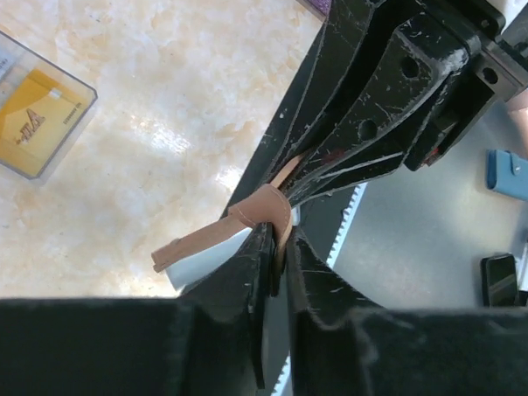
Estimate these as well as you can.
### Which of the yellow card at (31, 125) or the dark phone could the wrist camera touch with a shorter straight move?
The yellow card

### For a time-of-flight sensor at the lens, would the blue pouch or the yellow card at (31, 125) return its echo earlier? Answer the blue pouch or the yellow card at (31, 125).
The yellow card

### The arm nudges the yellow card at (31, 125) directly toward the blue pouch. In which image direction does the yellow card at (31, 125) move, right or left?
Right

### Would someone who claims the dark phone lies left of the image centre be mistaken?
Yes

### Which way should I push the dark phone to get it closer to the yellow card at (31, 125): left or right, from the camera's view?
Left

